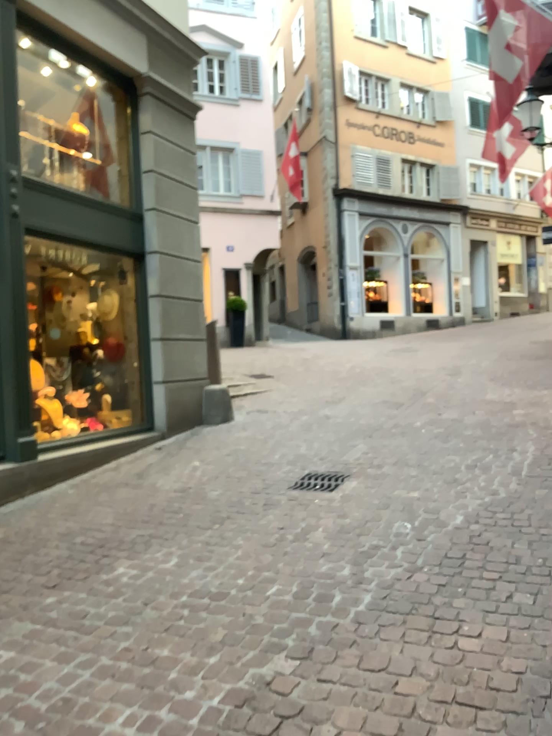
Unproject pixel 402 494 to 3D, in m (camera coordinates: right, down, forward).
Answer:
(0.86, 0.91, 4.18)

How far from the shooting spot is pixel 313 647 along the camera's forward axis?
238cm

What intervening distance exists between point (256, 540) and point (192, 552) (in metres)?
0.37

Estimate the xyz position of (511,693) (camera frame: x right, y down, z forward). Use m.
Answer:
(0.77, 1.08, 2.01)

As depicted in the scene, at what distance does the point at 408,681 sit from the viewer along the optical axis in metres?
2.11

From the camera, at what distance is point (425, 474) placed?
15.0ft

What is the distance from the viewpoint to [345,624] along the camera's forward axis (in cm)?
254

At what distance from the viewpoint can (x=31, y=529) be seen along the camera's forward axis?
4.09 metres

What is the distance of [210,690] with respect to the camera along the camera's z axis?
2.18 meters

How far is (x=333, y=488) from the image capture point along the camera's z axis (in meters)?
4.45

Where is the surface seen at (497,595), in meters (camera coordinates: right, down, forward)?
(0.96, 1.01, 2.66)

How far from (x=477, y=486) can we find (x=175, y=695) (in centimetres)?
268

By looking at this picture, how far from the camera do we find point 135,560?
3.43 m

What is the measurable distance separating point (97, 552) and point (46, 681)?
1.29 meters

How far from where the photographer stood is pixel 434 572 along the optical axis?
296cm
